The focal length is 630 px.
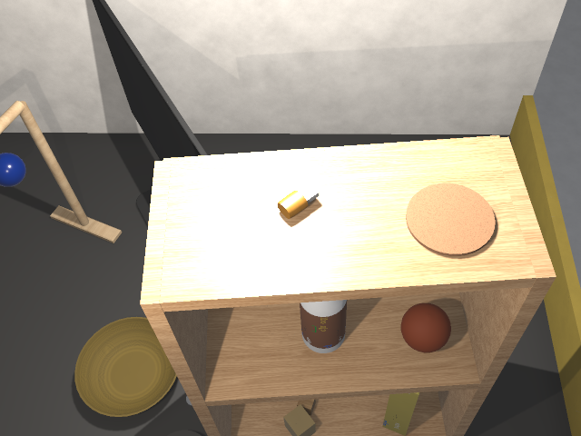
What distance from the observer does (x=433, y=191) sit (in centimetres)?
63.2

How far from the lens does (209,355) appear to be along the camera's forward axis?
826 mm

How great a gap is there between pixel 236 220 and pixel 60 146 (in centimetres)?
95.9

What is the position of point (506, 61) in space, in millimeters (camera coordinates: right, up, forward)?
(424, 308, 1233)

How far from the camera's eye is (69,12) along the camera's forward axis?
3.913ft

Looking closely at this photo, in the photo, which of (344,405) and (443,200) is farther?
(344,405)

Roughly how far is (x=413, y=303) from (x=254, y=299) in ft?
1.126

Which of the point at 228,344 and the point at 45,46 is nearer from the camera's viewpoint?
the point at 228,344

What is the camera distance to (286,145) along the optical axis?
1.412 metres

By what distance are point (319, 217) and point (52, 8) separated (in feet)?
2.751

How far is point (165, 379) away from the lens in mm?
1090

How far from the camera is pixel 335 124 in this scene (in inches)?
55.20

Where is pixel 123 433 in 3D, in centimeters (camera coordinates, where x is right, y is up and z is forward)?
(-28.1, -36.1, 105.2)

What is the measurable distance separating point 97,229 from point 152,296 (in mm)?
757

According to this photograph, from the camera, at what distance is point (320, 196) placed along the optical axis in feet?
2.100

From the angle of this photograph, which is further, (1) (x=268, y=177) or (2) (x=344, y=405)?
(2) (x=344, y=405)

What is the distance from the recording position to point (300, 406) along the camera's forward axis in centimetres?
100.0

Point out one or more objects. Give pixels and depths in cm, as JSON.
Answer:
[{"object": "bowl", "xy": [123, 369], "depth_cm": 111.5}, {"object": "plug", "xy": [297, 201], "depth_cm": 61.8}, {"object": "block", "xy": [300, 422], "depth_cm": 98.5}]
